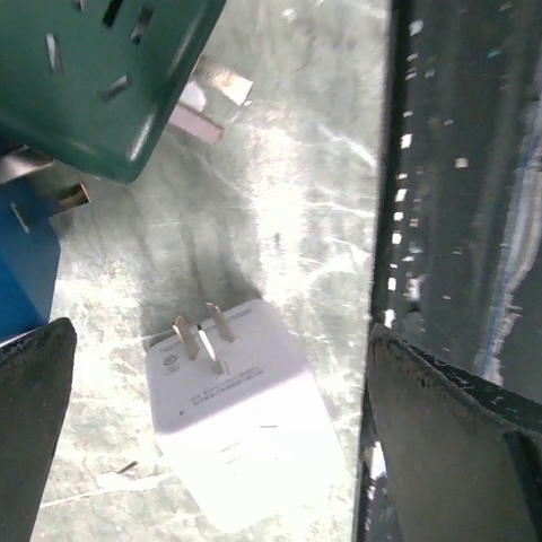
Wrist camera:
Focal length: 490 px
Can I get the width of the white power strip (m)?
About 0.053 meters
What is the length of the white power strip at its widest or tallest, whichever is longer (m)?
About 0.075 meters
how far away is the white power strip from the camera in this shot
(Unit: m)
About 0.161 meters
